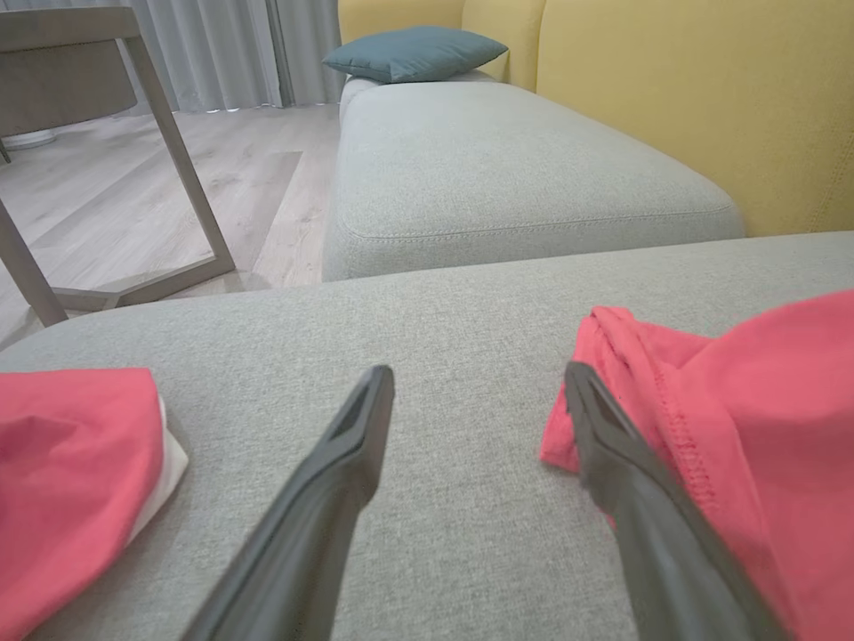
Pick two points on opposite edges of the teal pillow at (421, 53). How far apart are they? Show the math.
Real size ≈ 64.2 cm
Opposite edges: (325, 59), (506, 49)
Size in pixels = √((506 - 325)² + (59 - 49)²) = 181 px
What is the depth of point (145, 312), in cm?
31.6
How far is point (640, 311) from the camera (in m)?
0.276
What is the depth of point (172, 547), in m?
0.157
